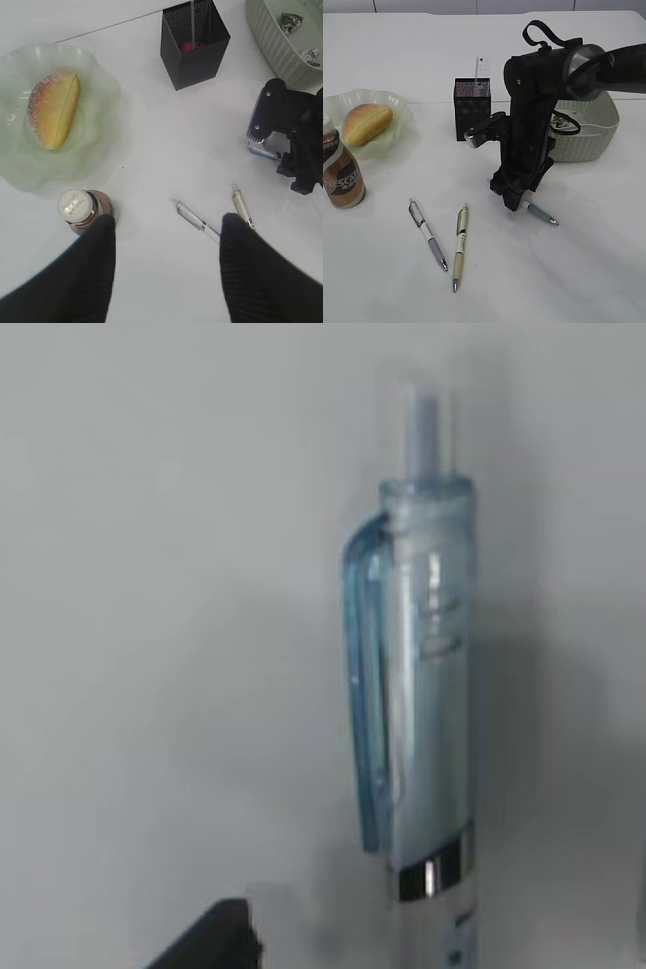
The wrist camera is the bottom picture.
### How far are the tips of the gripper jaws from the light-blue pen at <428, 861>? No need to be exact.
1cm.

